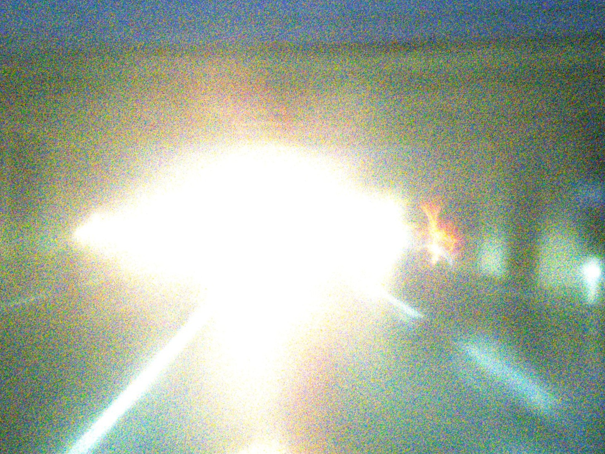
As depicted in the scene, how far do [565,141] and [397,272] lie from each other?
37889 mm

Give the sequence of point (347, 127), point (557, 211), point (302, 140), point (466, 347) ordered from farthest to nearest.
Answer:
point (302, 140) > point (347, 127) > point (557, 211) > point (466, 347)

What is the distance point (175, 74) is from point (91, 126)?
9.31 metres

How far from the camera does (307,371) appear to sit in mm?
7231

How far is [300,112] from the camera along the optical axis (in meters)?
23.9

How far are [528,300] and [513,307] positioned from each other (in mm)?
448

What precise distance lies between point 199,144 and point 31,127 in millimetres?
8454

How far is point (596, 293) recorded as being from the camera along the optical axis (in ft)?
50.0

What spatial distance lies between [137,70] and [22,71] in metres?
4.37

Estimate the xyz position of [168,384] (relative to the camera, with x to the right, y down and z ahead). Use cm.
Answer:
(-134, 150, 665)

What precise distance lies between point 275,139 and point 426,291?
31.7m

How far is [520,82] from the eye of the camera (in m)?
19.3

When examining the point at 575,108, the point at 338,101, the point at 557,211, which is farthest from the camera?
the point at 338,101

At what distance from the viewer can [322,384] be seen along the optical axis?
6.58 m

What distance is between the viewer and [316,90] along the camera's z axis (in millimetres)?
21019

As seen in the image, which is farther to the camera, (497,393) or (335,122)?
(335,122)

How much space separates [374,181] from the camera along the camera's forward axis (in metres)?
57.8

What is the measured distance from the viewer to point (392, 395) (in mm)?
6306

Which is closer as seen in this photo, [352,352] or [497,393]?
[497,393]

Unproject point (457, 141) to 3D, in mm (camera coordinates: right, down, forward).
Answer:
(6341, -3337, 27245)

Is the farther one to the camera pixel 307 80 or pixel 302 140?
pixel 302 140

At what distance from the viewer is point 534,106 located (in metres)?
19.3

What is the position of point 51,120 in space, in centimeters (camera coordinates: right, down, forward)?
(-1016, -409, 2682)
